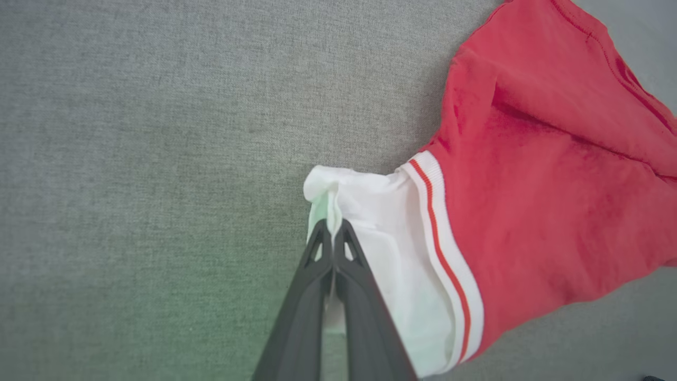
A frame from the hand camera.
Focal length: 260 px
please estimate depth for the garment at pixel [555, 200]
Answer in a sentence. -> From the lens, the garment at pixel [555, 200] is about 17.3 cm away.
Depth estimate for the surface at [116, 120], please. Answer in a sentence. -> From the viewpoint of this photo, the surface at [116, 120] is 11.4 cm away.
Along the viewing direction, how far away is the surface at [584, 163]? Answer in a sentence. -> The z-distance from the camera to the surface at [584, 163] is 18.6 cm.
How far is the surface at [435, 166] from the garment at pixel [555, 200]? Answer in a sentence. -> The direct distance between the surface at [435, 166] and the garment at pixel [555, 200] works out to 11.5 cm.
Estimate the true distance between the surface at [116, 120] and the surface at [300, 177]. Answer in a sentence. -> The real-world distance between the surface at [116, 120] and the surface at [300, 177] is approximately 8.7 cm.
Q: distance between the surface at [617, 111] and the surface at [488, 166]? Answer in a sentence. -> Measured in 3D, the distance from the surface at [617, 111] to the surface at [488, 166] is 14.4 cm.
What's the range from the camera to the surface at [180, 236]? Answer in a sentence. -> From the lens, the surface at [180, 236] is about 11.5 cm away.
